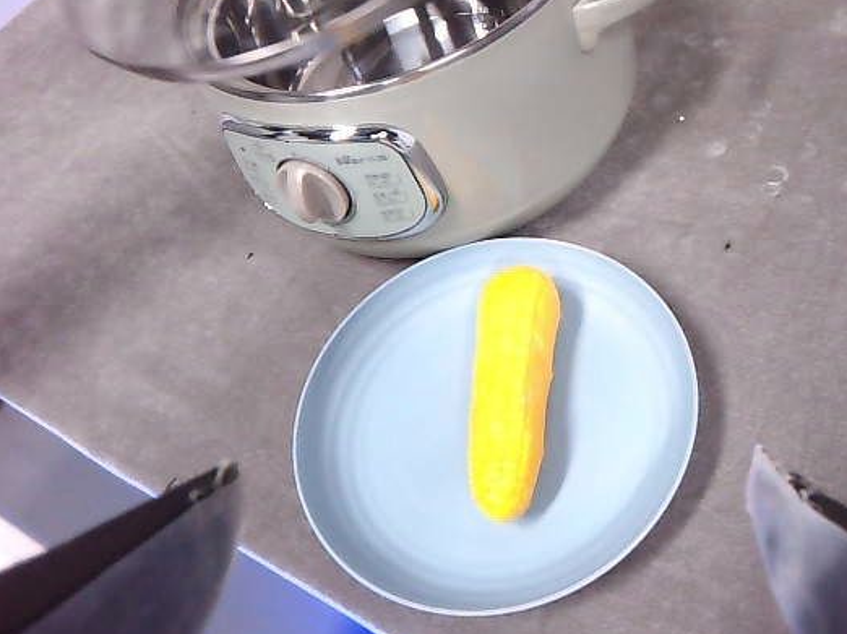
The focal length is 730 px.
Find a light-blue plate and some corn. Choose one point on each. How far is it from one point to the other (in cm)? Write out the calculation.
Light-blue plate: pixel (383, 404), depth: about 39.6 cm
Corn: pixel (520, 310), depth: about 36.4 cm
Gap across the image: about 8.9 cm
Depth gap = 39.6 - 36.4 = 3.2 cm
Distance = sqrt(gap across the image^2 + depth gap^2) = sqrt(8.9^2 + 3.2^2) = 9.5 cm
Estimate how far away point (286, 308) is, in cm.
45.8
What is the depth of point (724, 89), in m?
0.465
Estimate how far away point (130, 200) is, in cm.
55.2
